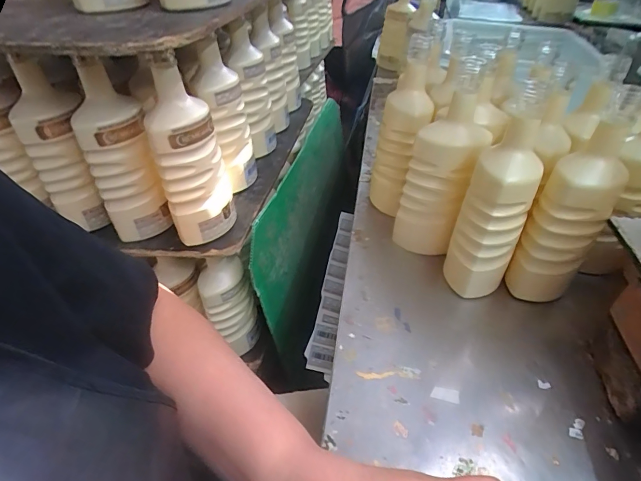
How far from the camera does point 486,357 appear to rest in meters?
0.422

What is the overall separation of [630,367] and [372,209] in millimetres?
389

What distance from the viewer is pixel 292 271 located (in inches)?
28.59

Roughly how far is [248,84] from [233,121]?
0.094m

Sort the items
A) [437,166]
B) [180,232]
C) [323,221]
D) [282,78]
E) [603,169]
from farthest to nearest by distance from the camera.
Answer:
[323,221]
[282,78]
[180,232]
[437,166]
[603,169]

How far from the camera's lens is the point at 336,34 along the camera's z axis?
1.161 m

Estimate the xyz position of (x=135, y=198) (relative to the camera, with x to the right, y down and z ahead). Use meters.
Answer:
(-0.240, -0.055, 0.515)

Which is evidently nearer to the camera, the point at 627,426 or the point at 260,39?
the point at 627,426

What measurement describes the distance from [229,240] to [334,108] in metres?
0.482

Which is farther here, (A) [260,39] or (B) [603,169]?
(A) [260,39]

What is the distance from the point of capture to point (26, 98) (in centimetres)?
46.5

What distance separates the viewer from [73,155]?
19.75 inches

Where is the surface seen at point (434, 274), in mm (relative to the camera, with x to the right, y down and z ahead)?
(161, 47, 534)

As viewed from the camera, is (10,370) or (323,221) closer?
(10,370)

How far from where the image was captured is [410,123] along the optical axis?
513 mm

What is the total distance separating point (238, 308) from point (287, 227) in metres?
0.164

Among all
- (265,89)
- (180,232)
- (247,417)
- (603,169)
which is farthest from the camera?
(265,89)

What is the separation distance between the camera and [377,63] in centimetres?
99.5

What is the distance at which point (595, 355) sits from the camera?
40.7cm

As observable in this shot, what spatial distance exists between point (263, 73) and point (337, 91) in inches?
34.22

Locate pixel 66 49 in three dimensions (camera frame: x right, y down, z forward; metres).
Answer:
(-0.227, -0.171, 0.359)

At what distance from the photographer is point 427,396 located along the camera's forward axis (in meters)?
0.382

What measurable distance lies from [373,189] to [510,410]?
1.222ft
